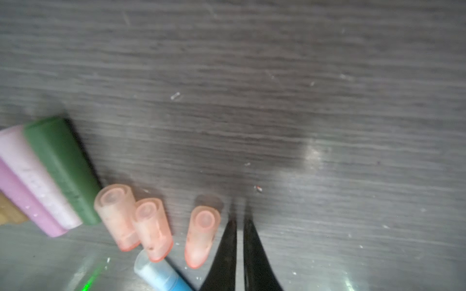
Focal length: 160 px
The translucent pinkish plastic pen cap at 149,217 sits 0.084 meters from the camera.
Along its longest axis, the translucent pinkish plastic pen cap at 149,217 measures 0.037 meters.
